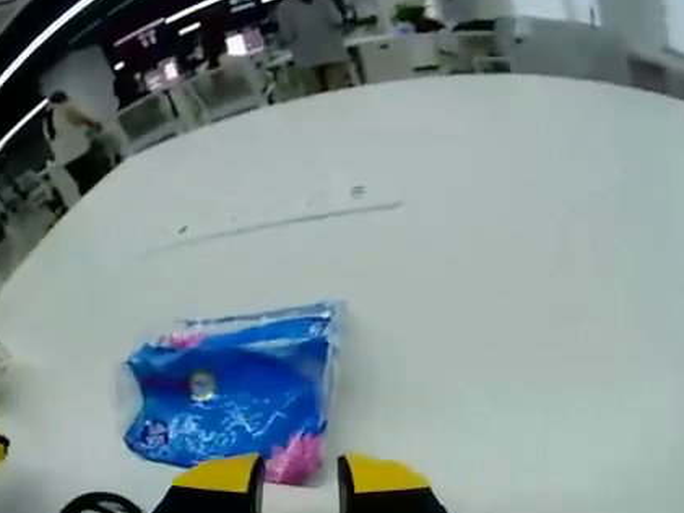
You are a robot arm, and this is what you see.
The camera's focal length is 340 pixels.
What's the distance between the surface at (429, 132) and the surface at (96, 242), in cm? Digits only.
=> 51
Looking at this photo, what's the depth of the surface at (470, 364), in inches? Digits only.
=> 7
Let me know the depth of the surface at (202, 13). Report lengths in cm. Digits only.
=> 234
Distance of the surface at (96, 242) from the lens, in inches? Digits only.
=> 17
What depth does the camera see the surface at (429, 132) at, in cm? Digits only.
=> 45
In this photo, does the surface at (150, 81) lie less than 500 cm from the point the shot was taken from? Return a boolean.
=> True
